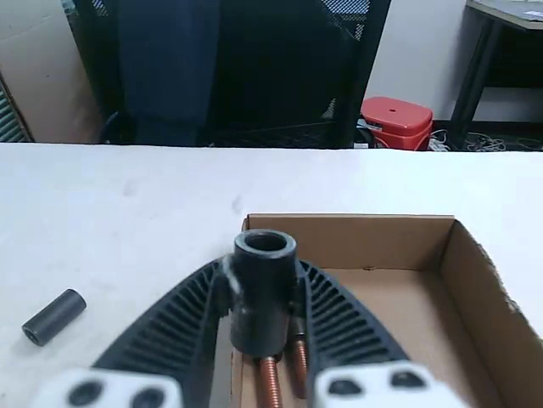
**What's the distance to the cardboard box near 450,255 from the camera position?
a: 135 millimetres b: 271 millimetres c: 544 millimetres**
b: 271 millimetres

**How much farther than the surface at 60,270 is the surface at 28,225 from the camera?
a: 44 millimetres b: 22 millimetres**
a: 44 millimetres

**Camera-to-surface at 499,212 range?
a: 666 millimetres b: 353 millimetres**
b: 353 millimetres

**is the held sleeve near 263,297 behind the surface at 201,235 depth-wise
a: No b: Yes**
a: No

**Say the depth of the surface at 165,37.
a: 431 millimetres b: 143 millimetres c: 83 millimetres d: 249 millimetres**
a: 431 millimetres

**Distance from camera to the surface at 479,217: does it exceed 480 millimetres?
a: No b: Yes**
a: No

